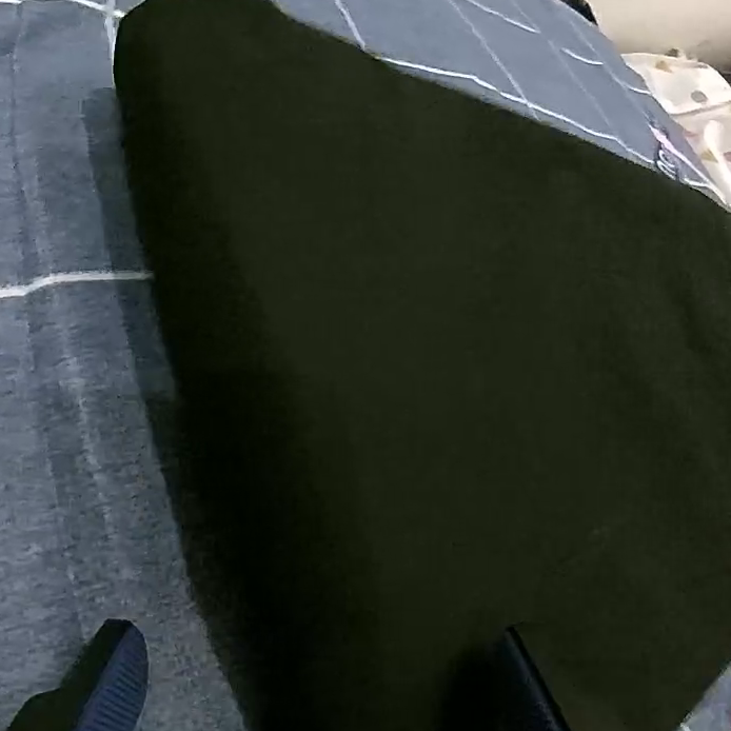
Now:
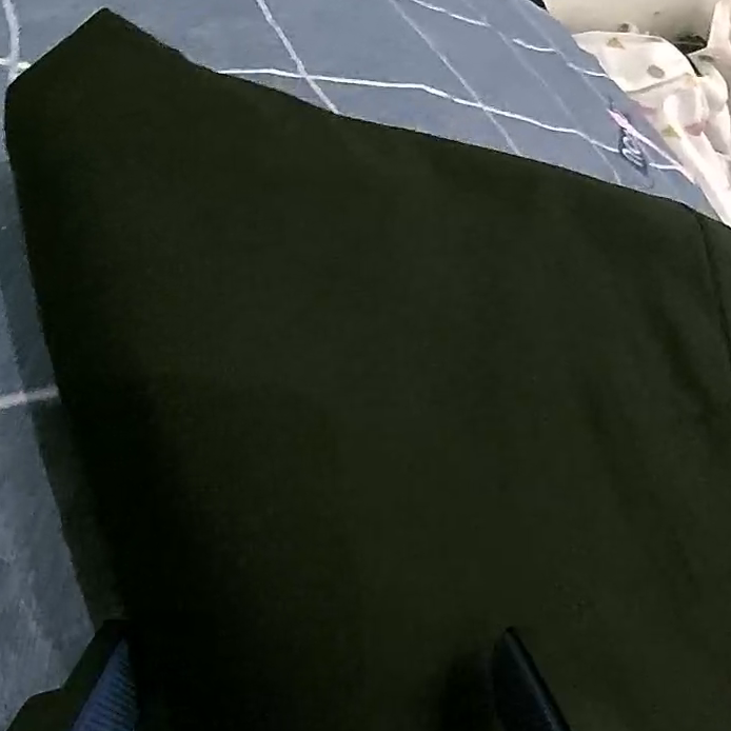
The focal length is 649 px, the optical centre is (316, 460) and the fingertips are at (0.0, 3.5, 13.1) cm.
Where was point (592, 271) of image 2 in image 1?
[620, 247]
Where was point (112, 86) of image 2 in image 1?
[212, 25]
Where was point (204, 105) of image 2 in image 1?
[290, 51]
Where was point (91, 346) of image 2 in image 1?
[176, 242]
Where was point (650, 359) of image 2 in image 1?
[669, 331]
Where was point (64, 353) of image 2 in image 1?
[152, 244]
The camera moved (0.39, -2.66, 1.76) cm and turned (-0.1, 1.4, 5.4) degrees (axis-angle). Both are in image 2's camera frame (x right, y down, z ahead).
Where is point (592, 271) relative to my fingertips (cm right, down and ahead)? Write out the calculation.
Same point in image 1: (620, 247)
Lens distortion: too large to triangulate
Depth ≈ 20.6 cm
Right of the camera ≈ 9.7 cm
Down from the camera ≈ -6.7 cm
Offset = (right, down, depth) − fingertips = (9.7, -6.7, 20.6) − (0.0, 3.5, 13.1) = (9.7, -10.2, 7.5) cm
Is that point where the fingertips would close? no
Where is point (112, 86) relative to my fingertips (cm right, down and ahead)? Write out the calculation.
Same point in image 1: (212, 25)
Lens distortion: too large to triangulate
Depth ≈ 12.9 cm
Right of the camera ≈ -4.8 cm
Down from the camera ≈ -8.8 cm
Offset = (right, down, depth) − fingertips = (-4.8, -8.8, 12.9) − (0.0, 3.5, 13.1) = (-4.8, -12.3, -0.2) cm
Is that point where the fingertips would close? no
